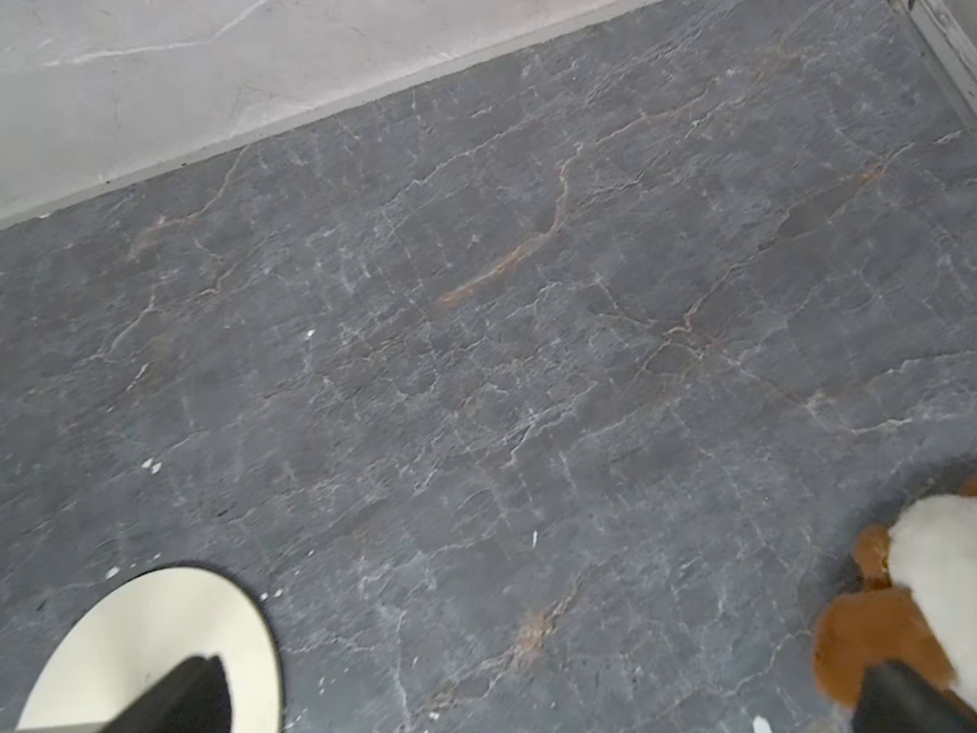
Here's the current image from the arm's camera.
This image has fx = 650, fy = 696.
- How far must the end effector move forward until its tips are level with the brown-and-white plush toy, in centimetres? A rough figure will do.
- Something like 9 centimeters.
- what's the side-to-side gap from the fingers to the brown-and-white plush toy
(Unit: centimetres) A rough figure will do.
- Approximately 14 centimeters to the right.
